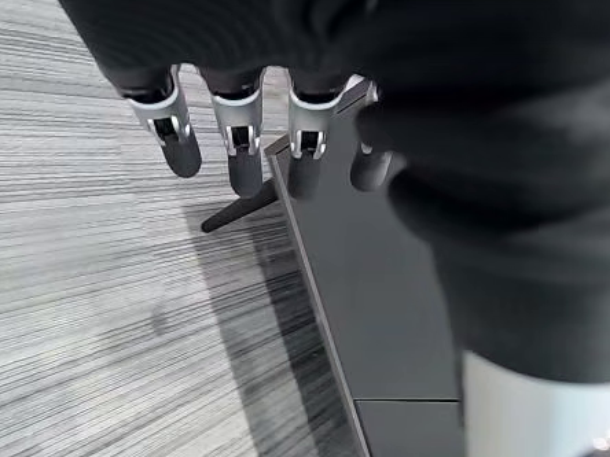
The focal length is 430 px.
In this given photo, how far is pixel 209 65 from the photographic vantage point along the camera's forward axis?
0.278ft

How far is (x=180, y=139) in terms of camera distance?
140 mm

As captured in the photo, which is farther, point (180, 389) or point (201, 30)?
point (180, 389)

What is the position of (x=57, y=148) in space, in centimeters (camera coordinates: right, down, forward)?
(-35.9, -11.4, 61.1)

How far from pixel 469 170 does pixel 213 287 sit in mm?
722

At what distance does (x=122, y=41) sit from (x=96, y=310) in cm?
59.7

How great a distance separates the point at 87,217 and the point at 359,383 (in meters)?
0.46

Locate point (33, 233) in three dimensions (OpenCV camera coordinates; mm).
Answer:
(-362, 8, 558)

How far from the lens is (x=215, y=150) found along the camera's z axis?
0.84 m

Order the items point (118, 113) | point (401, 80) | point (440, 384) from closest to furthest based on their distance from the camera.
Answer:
point (401, 80), point (440, 384), point (118, 113)

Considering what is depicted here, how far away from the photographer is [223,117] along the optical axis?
0.448 feet

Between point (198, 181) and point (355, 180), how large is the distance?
2.203ft

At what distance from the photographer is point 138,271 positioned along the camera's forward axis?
2.155ft

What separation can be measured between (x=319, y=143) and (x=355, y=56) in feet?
0.26

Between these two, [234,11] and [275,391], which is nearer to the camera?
[234,11]

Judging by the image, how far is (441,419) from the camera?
51.4cm

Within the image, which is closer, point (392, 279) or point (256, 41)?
point (256, 41)

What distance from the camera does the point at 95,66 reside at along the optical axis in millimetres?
691

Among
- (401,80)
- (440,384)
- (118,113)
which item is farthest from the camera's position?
(118,113)

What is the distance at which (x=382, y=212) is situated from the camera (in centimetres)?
51.6

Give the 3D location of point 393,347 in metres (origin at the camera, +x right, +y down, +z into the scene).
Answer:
(0.109, 0.150, 0.536)

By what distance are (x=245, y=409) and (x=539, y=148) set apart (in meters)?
0.77

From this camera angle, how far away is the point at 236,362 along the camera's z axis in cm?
75.0
